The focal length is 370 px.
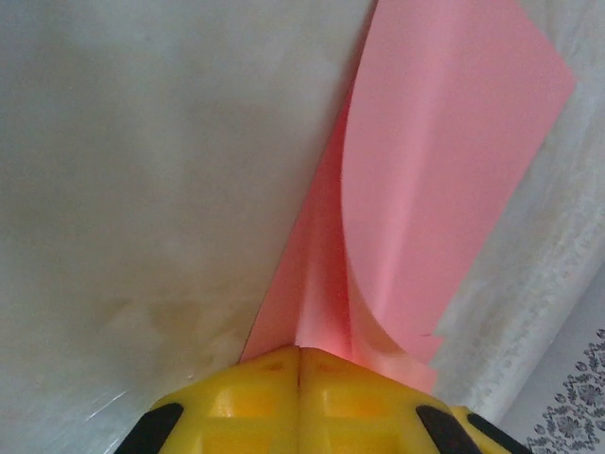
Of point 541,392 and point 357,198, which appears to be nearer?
point 357,198

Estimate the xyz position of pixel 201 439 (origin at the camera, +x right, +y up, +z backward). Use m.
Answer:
(-0.015, -0.032, -0.057)

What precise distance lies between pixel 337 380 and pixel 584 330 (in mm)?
682

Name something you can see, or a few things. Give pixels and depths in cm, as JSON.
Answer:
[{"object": "sheet", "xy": [445, 141], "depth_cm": 9.5}, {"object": "table", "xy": [143, 141], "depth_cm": 4.8}]

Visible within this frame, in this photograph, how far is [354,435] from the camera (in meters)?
0.058

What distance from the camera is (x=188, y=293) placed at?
0.063 metres

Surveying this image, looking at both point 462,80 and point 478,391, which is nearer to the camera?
point 462,80

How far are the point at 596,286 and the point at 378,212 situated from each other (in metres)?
0.671

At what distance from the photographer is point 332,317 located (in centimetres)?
9.6

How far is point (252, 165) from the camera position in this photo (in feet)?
0.199

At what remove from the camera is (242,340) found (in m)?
0.078

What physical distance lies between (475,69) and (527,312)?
0.269 meters

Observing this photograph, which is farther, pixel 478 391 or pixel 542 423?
pixel 542 423

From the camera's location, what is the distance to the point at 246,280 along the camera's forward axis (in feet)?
0.233

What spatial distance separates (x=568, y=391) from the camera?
22.32 inches

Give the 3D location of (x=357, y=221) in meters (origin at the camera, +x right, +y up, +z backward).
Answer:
(0.014, 0.002, -0.085)

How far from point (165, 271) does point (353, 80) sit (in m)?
0.046

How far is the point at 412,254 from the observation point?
0.111 meters
